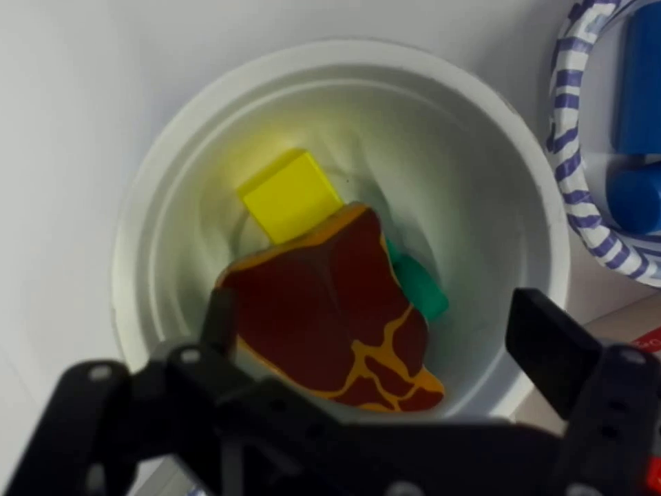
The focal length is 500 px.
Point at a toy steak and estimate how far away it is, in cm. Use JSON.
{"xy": [313, 311], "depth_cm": 17.9}
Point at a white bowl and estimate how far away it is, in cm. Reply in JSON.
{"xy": [465, 117], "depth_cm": 17.0}
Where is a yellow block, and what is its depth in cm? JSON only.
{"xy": [292, 196], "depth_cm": 19.0}
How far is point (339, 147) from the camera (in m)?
0.200
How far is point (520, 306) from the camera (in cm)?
15.1
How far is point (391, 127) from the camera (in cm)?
18.6
